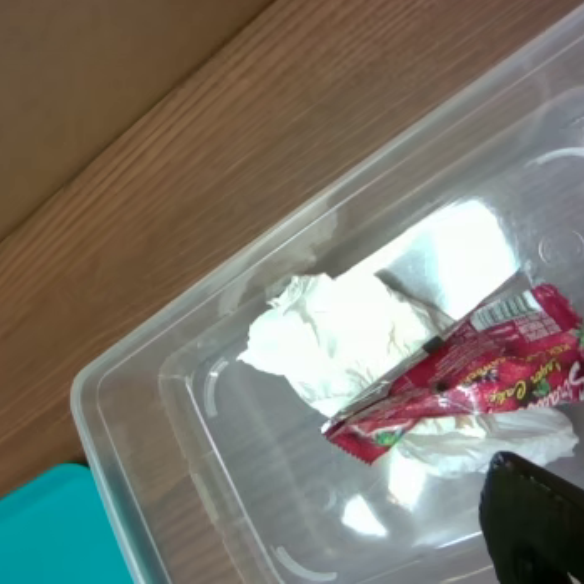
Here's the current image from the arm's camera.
<question>Does the red wrapper at <519, 358> lie on the left-hand or right-hand side of the gripper?</question>
<answer>Right.</answer>
<question>How deep is the red wrapper at <519, 358> relative to the fingertips, in the gripper's pointing direction, in mm?</question>
<answer>140 millimetres.</answer>
